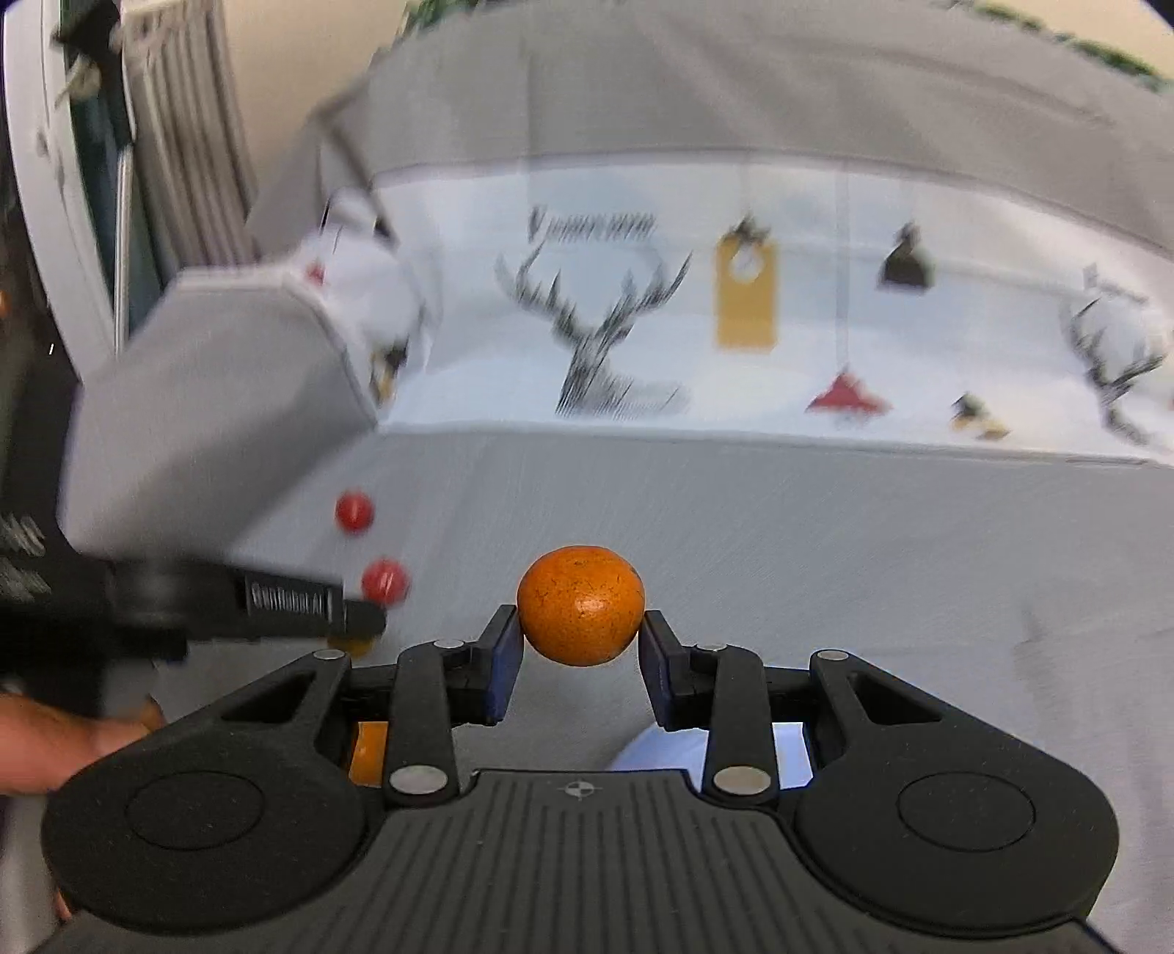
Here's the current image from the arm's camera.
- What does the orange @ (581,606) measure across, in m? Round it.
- It measures about 0.03 m.
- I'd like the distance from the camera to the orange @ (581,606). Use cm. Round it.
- Approximately 13 cm.
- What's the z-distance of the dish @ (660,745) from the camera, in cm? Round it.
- Close to 24 cm.
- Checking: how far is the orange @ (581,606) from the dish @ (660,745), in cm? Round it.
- They're about 15 cm apart.
